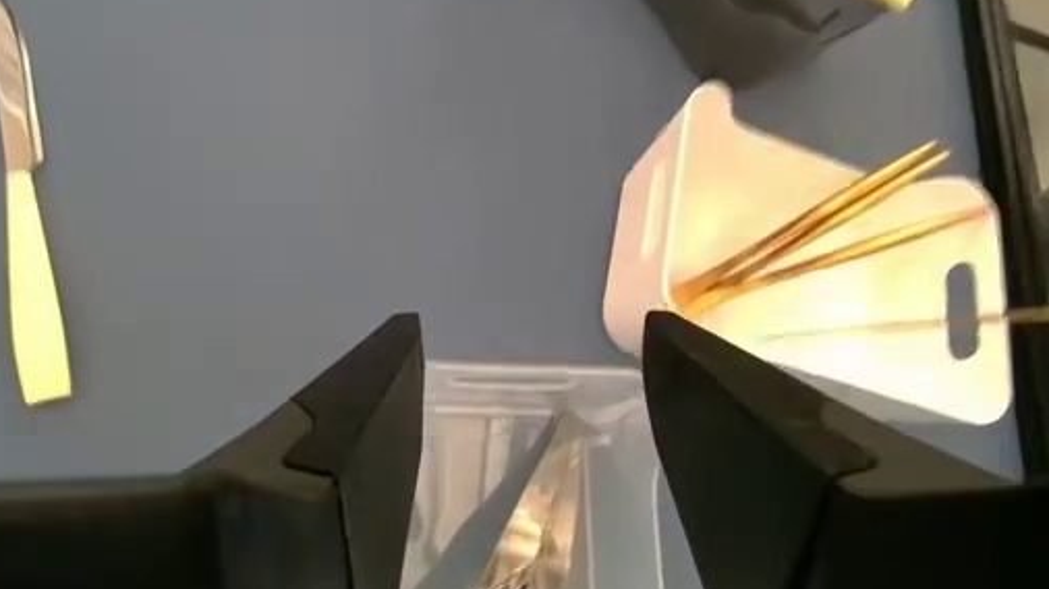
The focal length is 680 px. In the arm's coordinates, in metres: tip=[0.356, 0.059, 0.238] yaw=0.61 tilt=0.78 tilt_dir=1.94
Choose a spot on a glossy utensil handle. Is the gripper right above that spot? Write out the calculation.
Glossy utensil handle: pixel (34, 297)
Where the gripper would land: (375, 468)
Gap right in the image: about -0.159 m
Gap up in the image: about 0.067 m
Image right, in the arm's axes = (cos(yaw), sin(yaw)) = (cos(0.61), sin(0.61)) = (0.820, 0.573)
Image up, in the arm's axes = (-sin(yaw), cos(yaw)) = (-0.573, 0.820)
Move = gap right * image right + gap up * image up = -0.159 * (0.820, 0.573) + 0.067 * (-0.573, 0.820) = (-0.169, -0.036) m
Target = tip + move = (0.356, 0.059) + (-0.169, -0.036) = (0.187, 0.023) m
Distance to move = sqrt((-0.169)^2 + (-0.036)^2) = 0.173 m
Lined up (within 0.02 m)? 0.173 >= 0.02, so no
